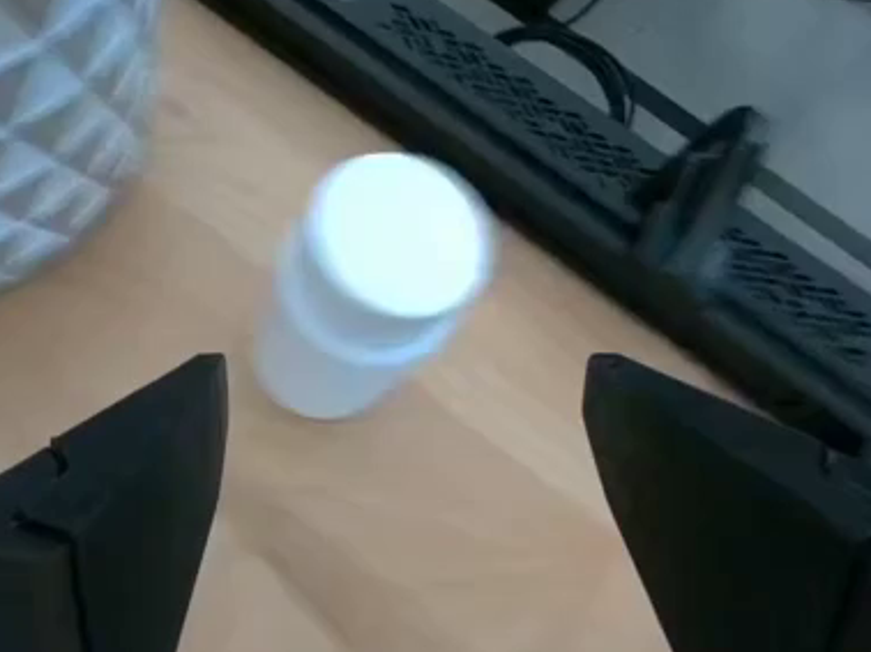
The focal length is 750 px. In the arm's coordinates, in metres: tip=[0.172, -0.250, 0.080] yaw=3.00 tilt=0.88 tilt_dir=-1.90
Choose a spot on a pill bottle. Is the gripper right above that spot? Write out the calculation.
Pill bottle: pixel (369, 286)
Spot straight below the gripper: (292, 498)
Offset right in the image ≈ 0.001 m
Offset up in the image ≈ 0.024 m
Image right, in the arm's axes = (cos(yaw), sin(yaw)) = (cos(3.00), sin(3.00)) = (-0.990, 0.141)
Image up, in the arm's axes = (-sin(yaw), cos(yaw)) = (-0.141, -0.990)
Move = offset right × image right + offset up × image up = 0.001 × (-0.990, 0.141) + 0.024 × (-0.141, -0.990) = (-0.004, -0.024) m
Target = tip + move = (0.172, -0.250) + (-0.004, -0.024) = (0.168, -0.274) m
Distance to move = √((-0.004)² + (-0.024)²) = 0.024 m
Lined up (within 0.02 m)? 0.024 ≥ 0.02, so no
